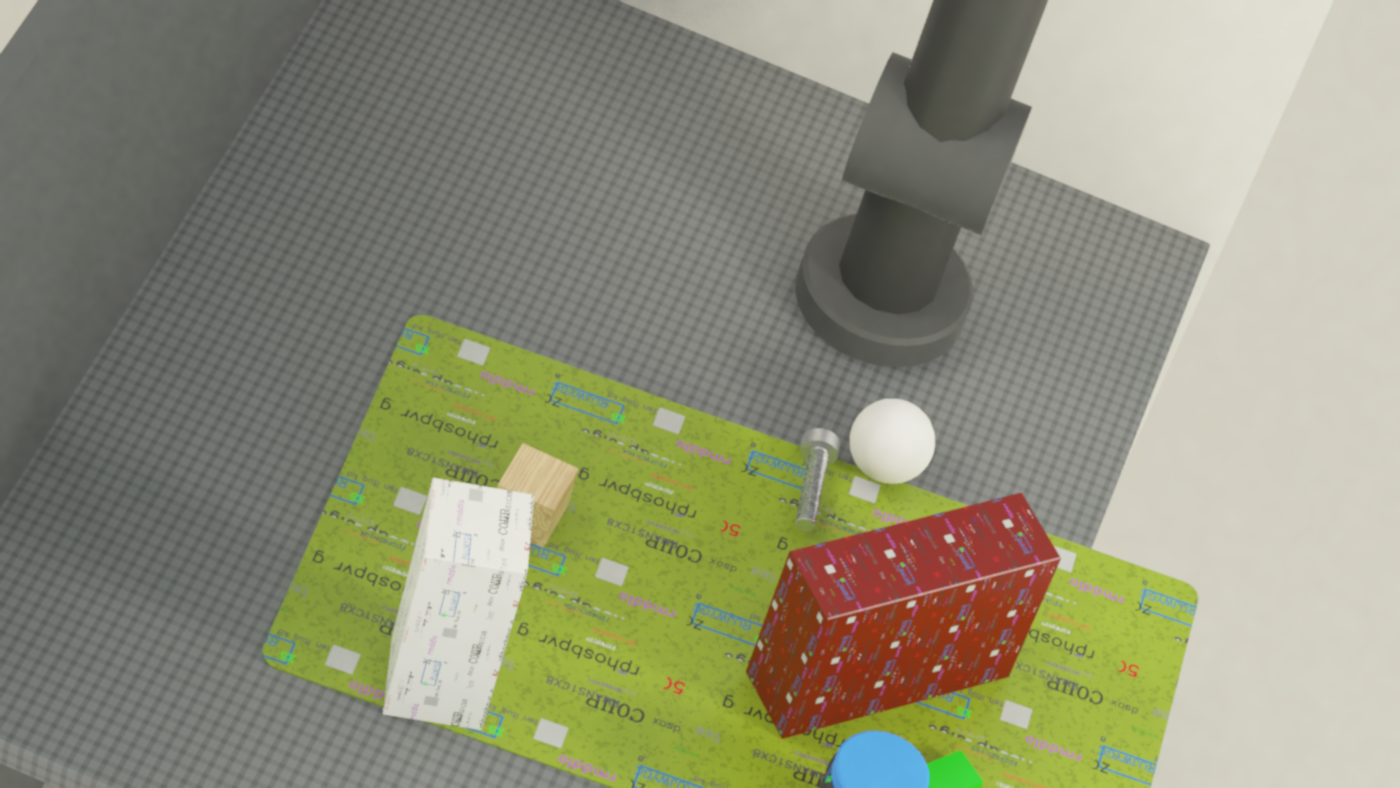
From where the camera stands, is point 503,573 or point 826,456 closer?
point 503,573

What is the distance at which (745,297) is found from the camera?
3.550 metres

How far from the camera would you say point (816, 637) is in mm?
3180

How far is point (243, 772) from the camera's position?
315.5 cm

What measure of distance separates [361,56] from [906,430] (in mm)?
585

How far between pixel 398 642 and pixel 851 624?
0.329 meters

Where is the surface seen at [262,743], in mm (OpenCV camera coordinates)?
(-318, 254, 3174)

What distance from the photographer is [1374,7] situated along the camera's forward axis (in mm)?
4900

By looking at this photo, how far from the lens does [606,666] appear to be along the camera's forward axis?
10.764 feet

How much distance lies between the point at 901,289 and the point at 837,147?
8.73 inches

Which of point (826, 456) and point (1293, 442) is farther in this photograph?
point (1293, 442)

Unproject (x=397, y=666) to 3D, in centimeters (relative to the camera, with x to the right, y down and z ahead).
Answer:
(-21.9, 19.7, 316.5)

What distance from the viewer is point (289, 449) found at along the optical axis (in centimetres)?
335.3

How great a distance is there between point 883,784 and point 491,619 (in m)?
0.306

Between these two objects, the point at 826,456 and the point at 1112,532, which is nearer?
the point at 826,456

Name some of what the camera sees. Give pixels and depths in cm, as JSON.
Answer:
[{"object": "bolt", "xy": [817, 459], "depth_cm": 342.3}, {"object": "cube", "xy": [544, 485], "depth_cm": 331.8}]

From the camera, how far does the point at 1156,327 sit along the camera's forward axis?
3.624 m

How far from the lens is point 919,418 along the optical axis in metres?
3.418
